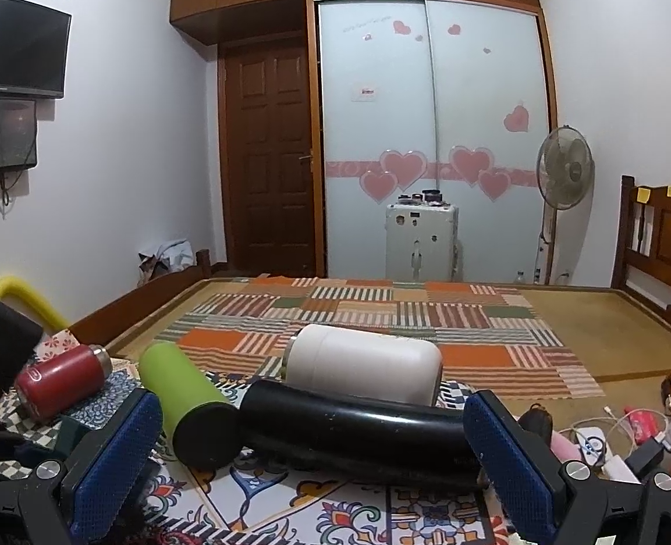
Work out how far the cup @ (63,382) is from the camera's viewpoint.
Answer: 0.29 m
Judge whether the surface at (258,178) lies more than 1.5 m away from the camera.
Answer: yep
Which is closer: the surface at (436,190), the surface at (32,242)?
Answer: the surface at (32,242)
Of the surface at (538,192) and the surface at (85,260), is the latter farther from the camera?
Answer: nope
